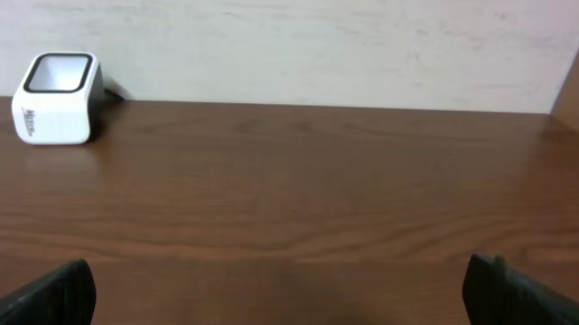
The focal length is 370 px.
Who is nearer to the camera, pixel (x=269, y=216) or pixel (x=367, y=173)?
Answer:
pixel (x=269, y=216)
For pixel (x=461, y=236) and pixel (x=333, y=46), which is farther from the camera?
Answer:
pixel (x=333, y=46)
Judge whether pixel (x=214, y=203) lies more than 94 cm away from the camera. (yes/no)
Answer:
no
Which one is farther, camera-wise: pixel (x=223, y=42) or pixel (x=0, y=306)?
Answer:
pixel (x=223, y=42)
